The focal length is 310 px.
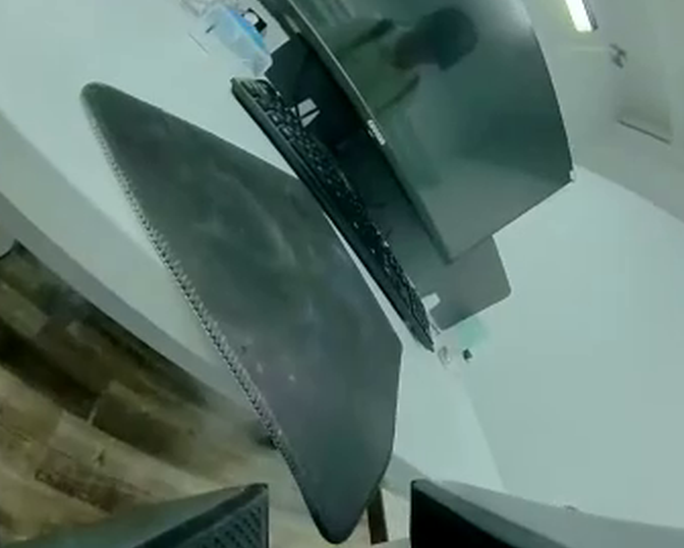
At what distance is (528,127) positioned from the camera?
1.700 feet

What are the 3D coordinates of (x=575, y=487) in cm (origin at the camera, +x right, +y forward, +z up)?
(95.4, 86.5, -80.9)

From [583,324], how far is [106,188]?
74.40 inches

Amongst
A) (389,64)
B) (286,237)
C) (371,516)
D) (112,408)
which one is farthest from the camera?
(371,516)

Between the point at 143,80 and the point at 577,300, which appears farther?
the point at 577,300

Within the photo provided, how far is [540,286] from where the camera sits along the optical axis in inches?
67.90

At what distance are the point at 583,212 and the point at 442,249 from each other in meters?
2.119

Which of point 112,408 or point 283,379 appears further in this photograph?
point 112,408

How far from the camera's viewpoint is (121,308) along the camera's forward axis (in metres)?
0.088

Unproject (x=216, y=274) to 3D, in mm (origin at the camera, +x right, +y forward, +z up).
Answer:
(-45, 105, 1)

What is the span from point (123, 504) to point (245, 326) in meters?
0.767

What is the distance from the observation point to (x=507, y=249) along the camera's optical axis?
6.936ft

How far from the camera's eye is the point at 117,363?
68.0cm

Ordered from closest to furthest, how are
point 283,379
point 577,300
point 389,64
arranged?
point 283,379 < point 389,64 < point 577,300

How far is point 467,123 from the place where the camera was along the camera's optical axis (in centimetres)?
50.2

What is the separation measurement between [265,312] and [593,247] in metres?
2.290

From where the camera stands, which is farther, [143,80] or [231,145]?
[231,145]

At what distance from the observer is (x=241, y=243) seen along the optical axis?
0.442 feet

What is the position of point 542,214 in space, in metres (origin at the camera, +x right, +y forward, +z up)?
(1.536, 2.169, 0.501)

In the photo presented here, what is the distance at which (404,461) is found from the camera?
172 mm

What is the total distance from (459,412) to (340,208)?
40.8 cm

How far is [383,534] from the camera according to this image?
3.736 ft

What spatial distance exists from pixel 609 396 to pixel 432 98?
1.441 meters
